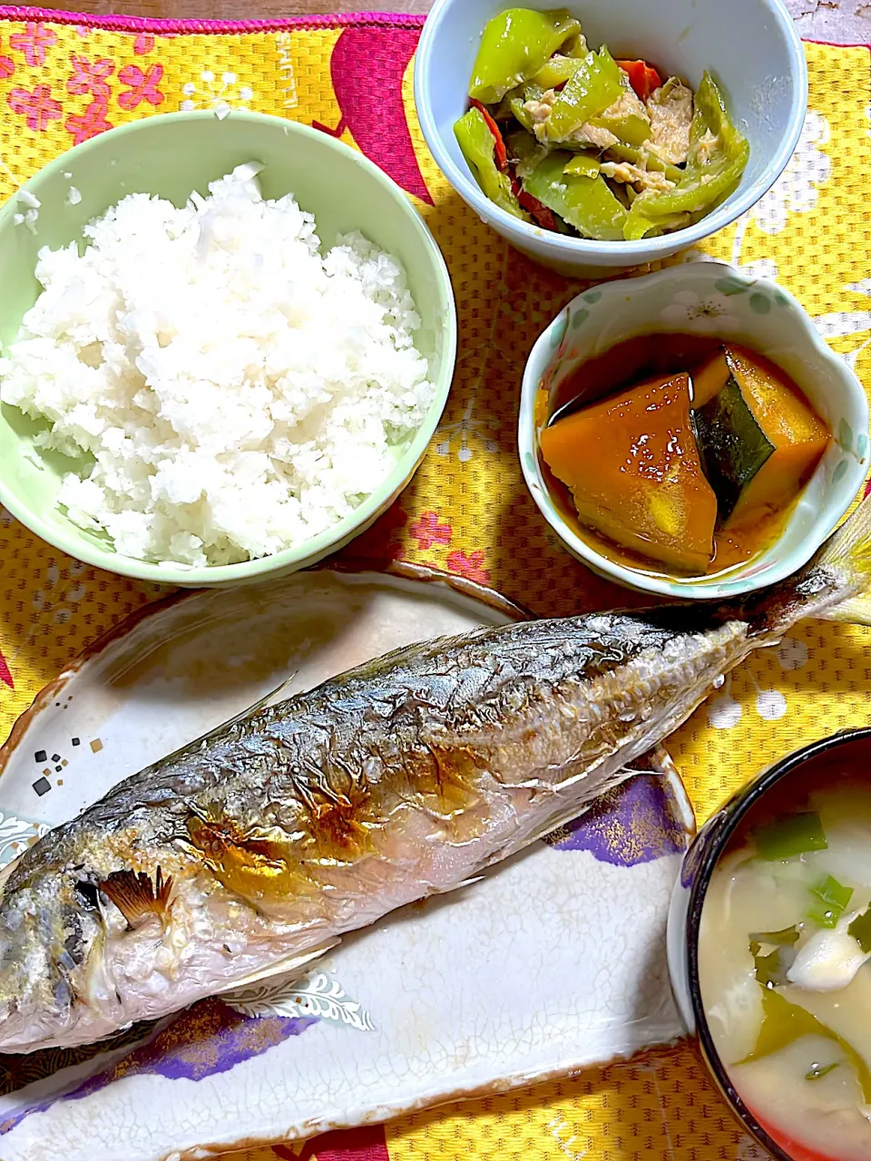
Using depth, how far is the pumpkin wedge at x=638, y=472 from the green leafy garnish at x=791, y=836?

4.1 in

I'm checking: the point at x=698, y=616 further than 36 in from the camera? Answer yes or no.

no

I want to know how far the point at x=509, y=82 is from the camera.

16.4 in

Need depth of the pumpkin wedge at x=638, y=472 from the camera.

16.0 in

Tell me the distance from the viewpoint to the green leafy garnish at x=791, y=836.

15.7 in

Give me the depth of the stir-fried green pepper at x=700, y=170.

16.4 in

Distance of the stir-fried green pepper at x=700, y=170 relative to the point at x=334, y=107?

4.7 in

